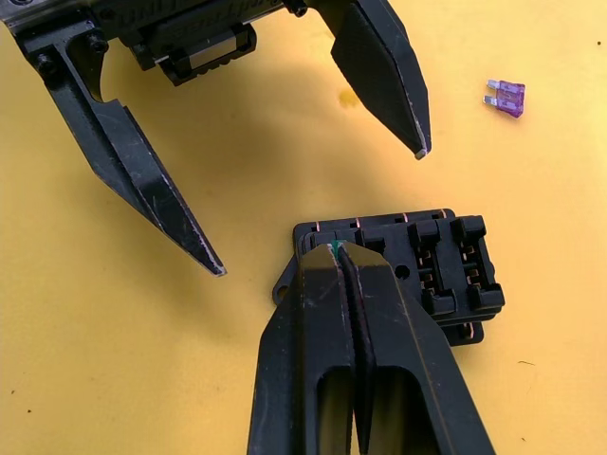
3D dist the spot at pixel (471, 346) to the spot at pixel (59, 349) - 5.5 inches
the purplish fuse located at (505, 98) camera depth - 6.8 inches
the spot at pixel (471, 346) camera range - 5.3 inches
lens-to-spot at pixel (59, 349) distance - 4.4 inches
camera range to the spot at pixel (23, 323) - 4.4 inches
the purplish fuse located at (505, 98) ↔ the spot at pixel (442, 267) distance - 3.9 inches
